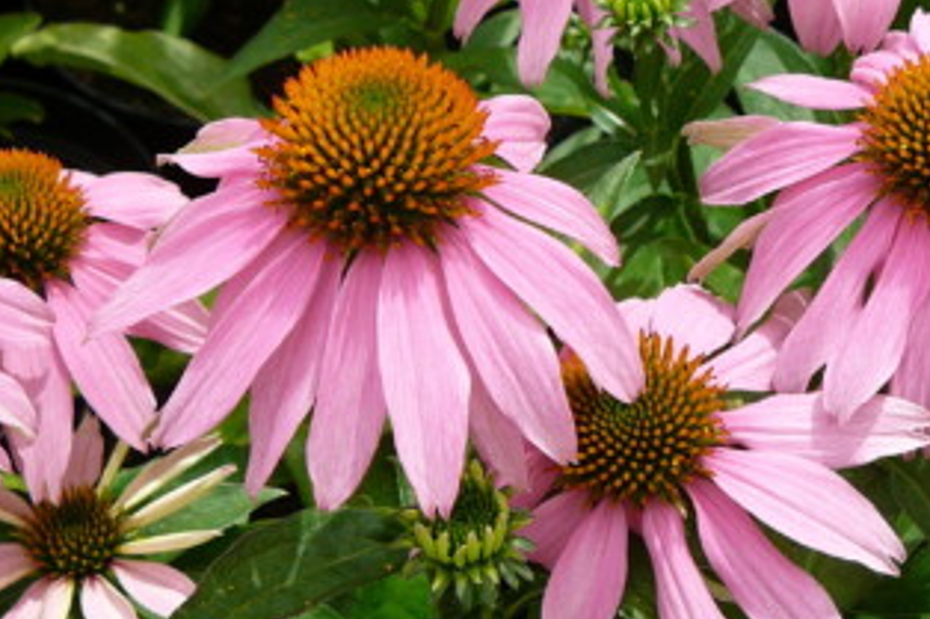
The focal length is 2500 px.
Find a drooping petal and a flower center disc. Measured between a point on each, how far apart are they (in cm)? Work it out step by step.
Drooping petal: at (694, 614), depth ≈ 39.6 cm
Flower center disc: at (377, 149), depth ≈ 39.2 cm
Offset across the image ≈ 8.9 cm
Depth offset = 39.6 - 39.2 = 0.4 cm
Straight-line distance = sqrt(offset across the image^2 + depth offset^2) = sqrt(8.9^2 + 0.4^2) = 8.9 cm
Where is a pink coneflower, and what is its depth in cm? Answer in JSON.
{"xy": [380, 273], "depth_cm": 39.4}
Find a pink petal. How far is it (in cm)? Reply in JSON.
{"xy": [422, 377], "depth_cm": 37.8}
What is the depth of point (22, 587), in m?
0.452
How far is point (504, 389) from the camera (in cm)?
38.2
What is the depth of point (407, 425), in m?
0.374
